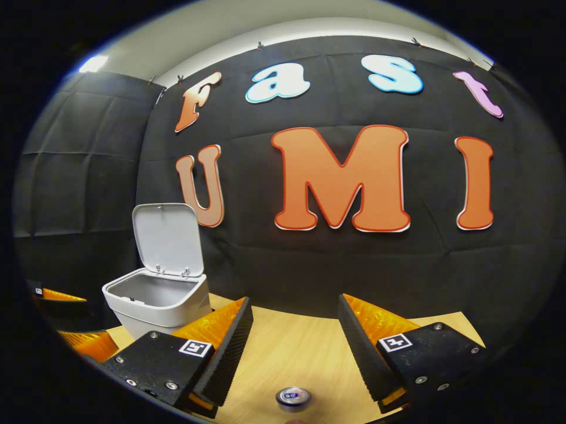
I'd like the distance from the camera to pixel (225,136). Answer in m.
0.575 meters
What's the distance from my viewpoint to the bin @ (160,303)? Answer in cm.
38.3 centimeters
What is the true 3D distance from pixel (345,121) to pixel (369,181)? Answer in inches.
7.7 inches
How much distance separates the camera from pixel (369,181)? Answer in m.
0.417 meters
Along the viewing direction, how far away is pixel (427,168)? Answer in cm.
36.0 centimeters
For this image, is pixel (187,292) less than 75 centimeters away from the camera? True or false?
true
